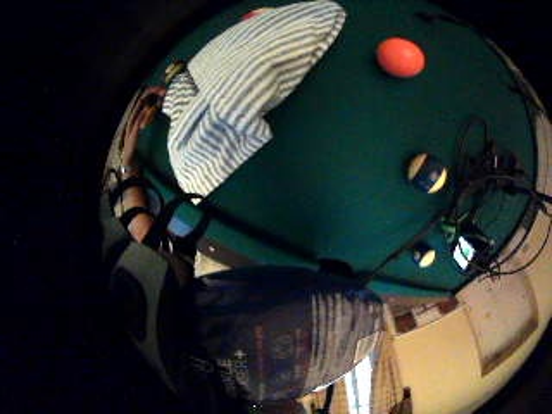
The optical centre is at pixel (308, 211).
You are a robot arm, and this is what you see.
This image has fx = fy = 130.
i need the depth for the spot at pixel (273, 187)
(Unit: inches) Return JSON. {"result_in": 7.8}
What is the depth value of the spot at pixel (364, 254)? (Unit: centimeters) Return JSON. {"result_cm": 28.2}
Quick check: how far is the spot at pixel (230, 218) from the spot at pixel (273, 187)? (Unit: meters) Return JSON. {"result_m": 0.124}
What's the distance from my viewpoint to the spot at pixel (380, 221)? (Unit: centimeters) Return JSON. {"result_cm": 22.5}
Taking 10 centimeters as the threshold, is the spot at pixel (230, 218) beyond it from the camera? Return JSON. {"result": true}
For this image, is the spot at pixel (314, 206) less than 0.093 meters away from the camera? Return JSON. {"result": false}
